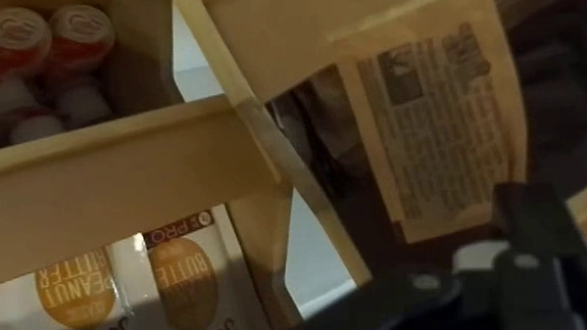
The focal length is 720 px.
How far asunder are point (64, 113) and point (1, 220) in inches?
6.61

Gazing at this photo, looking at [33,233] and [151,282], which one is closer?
[33,233]

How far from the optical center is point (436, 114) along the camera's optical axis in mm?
177

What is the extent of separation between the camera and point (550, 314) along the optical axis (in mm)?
101

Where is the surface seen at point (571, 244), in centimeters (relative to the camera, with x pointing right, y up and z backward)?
(5.3, -1.5, -13.1)

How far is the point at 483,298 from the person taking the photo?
122mm

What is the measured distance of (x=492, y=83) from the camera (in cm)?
17.3

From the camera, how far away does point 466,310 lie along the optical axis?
0.121m

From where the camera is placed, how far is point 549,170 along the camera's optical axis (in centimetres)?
35.8

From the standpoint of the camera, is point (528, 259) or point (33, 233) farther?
point (33, 233)

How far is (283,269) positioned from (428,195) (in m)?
0.192

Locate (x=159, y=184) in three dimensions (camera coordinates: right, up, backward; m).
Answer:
(-0.054, -0.008, -0.310)

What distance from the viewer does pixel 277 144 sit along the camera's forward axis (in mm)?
255

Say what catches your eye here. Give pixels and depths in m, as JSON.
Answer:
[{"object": "printed sachet", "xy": [440, 112], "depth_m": 0.177}]

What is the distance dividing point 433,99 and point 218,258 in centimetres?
21.5

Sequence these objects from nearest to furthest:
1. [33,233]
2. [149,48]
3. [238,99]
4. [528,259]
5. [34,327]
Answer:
[528,259] → [238,99] → [33,233] → [34,327] → [149,48]

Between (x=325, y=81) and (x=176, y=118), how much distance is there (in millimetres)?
98

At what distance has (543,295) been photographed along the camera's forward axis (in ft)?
0.363
